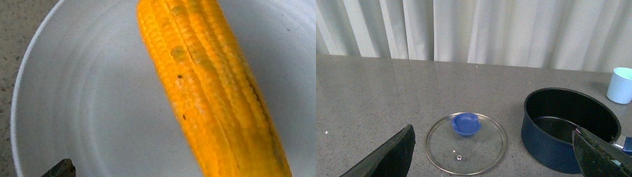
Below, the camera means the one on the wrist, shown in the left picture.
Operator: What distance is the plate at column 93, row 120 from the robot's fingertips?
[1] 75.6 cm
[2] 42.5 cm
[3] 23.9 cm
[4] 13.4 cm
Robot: [4] 13.4 cm
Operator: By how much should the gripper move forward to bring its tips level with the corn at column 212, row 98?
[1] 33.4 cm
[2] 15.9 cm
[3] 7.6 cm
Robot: [3] 7.6 cm
